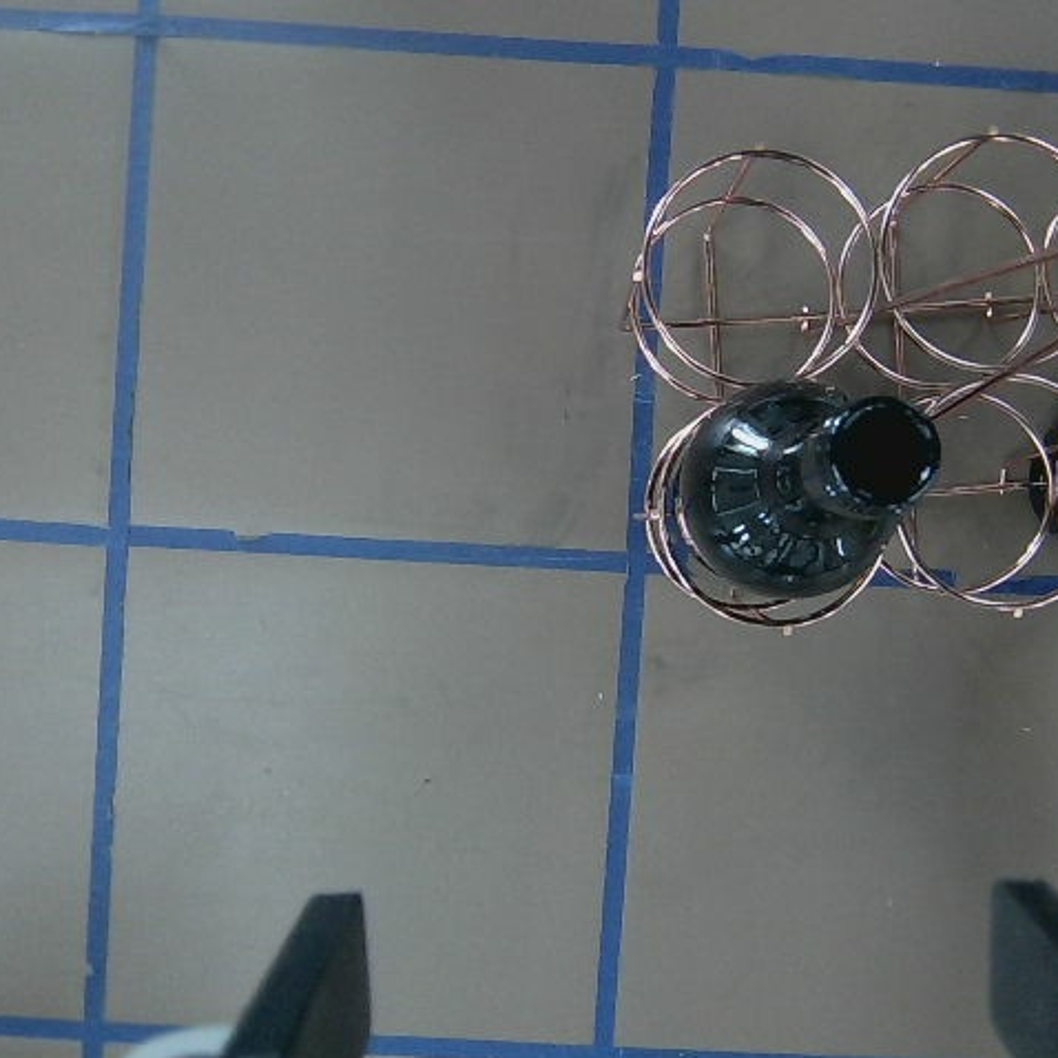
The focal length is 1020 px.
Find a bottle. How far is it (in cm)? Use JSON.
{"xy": [835, 452], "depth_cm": 23.1}
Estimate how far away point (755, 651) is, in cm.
48.5
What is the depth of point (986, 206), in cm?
48.1
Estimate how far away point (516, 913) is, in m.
0.487
